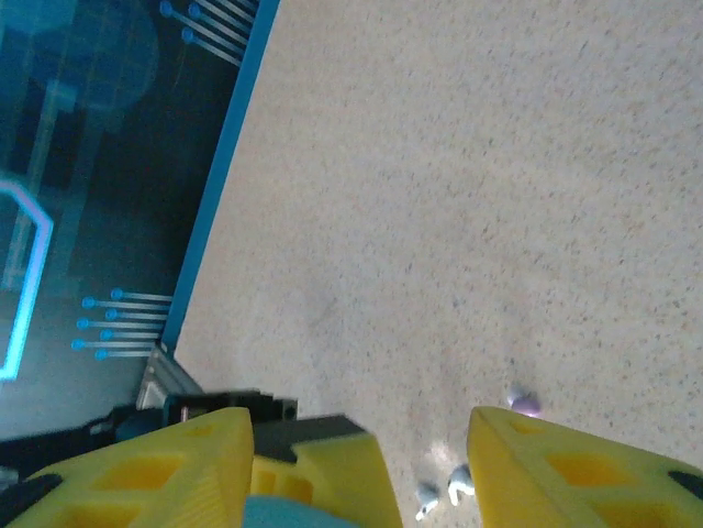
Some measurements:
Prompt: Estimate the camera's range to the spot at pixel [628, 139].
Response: Close to 32.6 cm.

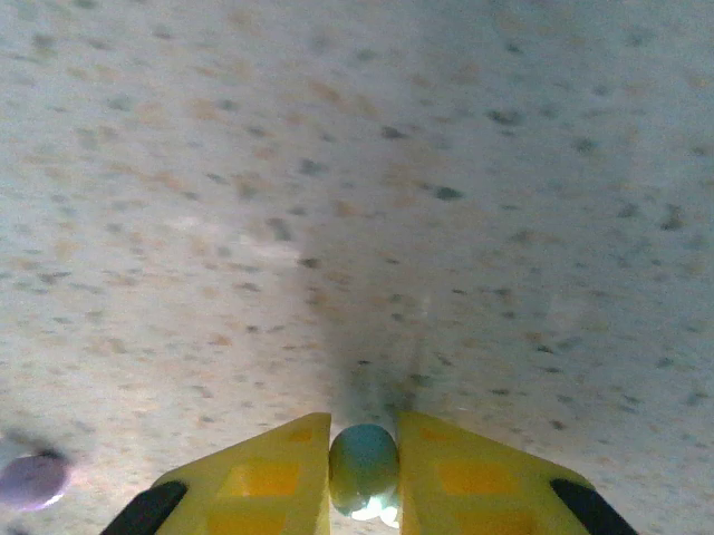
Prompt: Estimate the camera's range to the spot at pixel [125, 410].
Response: Close to 11.6 cm.

